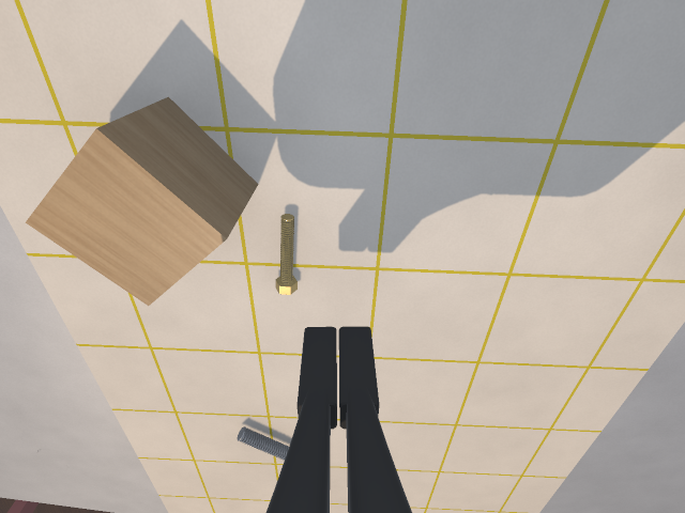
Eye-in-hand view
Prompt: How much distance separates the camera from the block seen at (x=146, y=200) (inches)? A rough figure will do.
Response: 4 in

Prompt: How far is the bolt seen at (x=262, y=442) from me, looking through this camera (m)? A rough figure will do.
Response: 0.21 m

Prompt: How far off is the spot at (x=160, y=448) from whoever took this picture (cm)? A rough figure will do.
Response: 23 cm

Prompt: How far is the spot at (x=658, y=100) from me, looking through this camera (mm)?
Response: 109 mm

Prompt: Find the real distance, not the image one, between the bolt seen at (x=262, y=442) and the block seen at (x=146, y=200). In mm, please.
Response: 168 mm

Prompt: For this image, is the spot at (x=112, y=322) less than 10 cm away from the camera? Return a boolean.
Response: false

